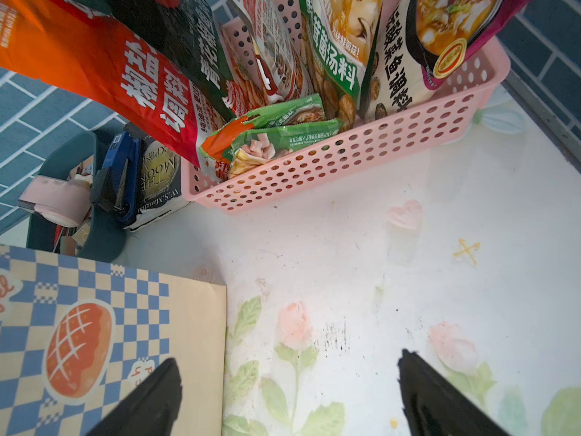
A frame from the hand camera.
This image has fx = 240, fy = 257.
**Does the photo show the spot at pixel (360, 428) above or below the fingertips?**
Below.

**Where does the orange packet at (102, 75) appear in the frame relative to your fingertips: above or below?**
Above.

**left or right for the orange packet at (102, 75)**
Left.

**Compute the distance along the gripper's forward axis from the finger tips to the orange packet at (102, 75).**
0.153 m.

